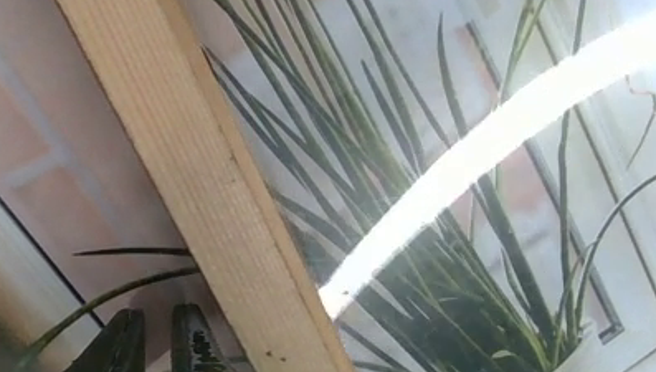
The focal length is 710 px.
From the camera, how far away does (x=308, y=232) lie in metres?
0.155

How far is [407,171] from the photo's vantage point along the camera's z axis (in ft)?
0.521

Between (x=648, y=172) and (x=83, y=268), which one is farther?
(x=648, y=172)

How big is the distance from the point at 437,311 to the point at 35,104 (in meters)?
0.101

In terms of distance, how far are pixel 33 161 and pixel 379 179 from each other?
0.072m

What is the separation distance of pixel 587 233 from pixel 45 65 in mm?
129

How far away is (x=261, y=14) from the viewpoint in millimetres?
139

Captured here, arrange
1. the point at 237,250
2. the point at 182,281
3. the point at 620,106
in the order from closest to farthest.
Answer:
1. the point at 237,250
2. the point at 182,281
3. the point at 620,106

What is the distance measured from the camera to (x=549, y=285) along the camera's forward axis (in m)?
0.179

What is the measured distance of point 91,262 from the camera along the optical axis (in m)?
0.141

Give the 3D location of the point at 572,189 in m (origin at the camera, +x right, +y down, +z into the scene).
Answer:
(0.054, 0.001, 0.174)

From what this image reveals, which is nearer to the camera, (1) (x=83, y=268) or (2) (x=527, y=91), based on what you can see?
(1) (x=83, y=268)

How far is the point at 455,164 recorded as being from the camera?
6.39 inches

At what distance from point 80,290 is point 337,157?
0.199 ft

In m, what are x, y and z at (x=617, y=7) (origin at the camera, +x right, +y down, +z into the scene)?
(0.061, -0.038, 0.166)

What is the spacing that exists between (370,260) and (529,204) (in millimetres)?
39

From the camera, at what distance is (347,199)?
0.156 meters

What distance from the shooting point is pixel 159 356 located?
0.151 meters

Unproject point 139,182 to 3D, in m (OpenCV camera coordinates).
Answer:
(-0.038, -0.001, 0.140)

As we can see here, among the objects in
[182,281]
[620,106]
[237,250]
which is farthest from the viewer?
[620,106]

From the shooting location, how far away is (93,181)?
13.7 centimetres
